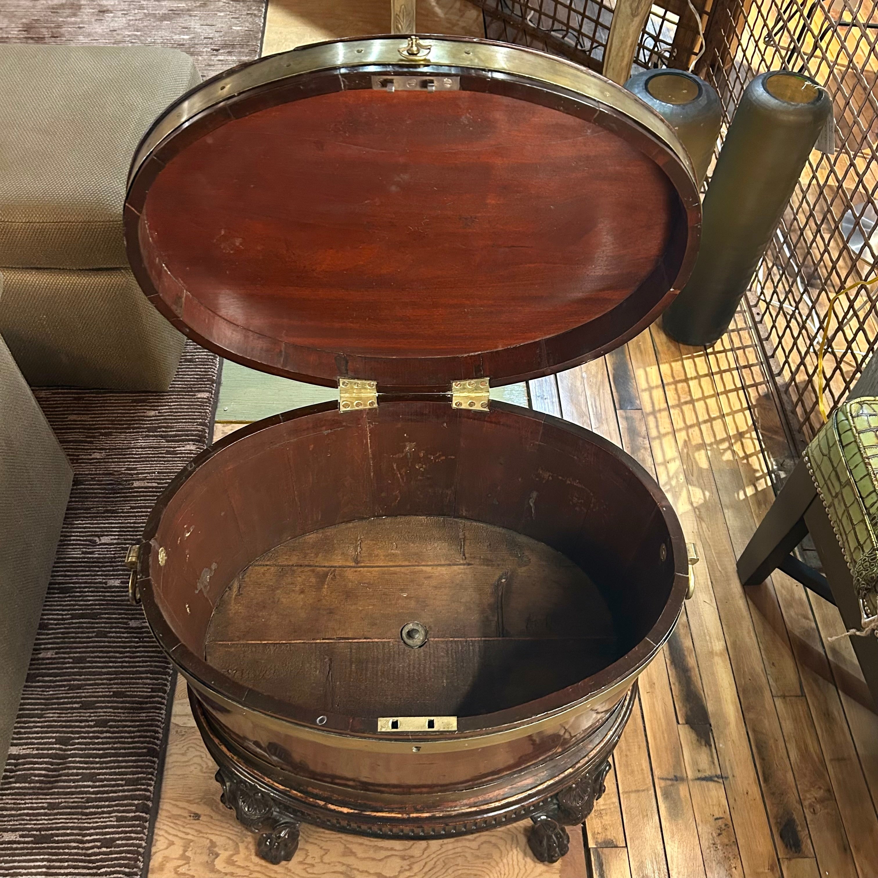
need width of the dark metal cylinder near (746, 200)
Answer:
0.12m
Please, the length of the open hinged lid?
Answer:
0.64m
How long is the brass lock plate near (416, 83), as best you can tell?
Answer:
0.09m
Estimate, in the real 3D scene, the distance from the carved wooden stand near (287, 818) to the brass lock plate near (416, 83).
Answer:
0.91m
